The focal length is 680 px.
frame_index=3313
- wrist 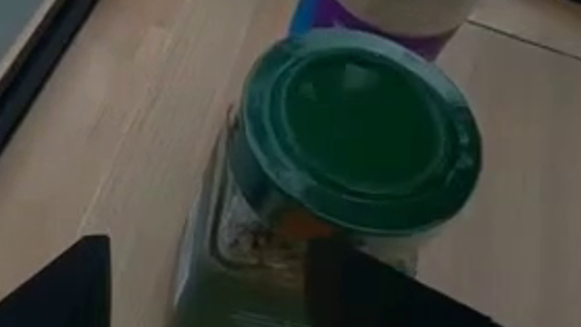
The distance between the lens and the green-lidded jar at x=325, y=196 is 120 mm.
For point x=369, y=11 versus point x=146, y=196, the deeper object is point x=146, y=196.
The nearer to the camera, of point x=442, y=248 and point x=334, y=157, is point x=334, y=157.
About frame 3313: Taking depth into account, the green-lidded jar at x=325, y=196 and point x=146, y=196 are 117 mm apart.
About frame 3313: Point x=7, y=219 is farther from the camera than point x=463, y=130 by 215 mm.
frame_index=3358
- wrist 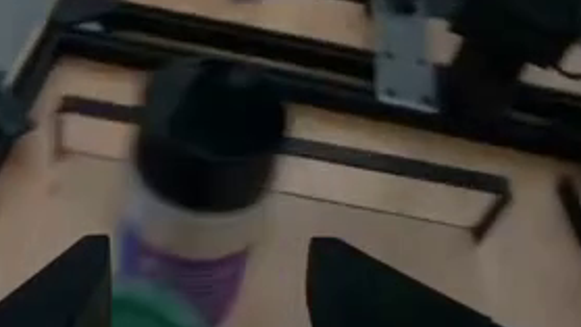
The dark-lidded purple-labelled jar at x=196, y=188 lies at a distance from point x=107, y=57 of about 427 mm.
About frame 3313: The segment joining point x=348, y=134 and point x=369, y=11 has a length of 75 mm.
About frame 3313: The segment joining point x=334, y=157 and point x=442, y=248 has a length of 320 mm.
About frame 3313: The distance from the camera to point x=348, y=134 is 128 mm.
